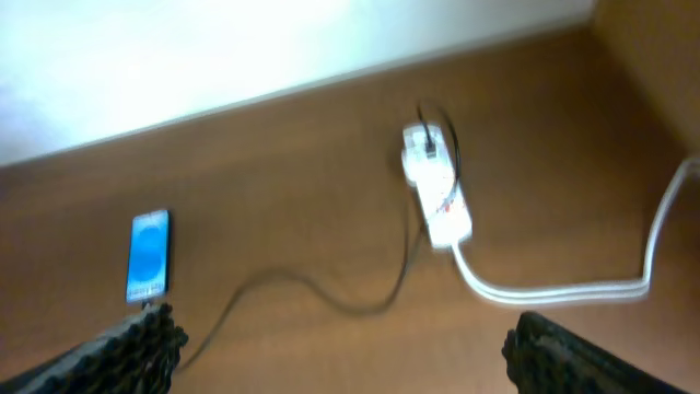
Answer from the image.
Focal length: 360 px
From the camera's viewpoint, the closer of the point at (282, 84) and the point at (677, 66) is the point at (677, 66).
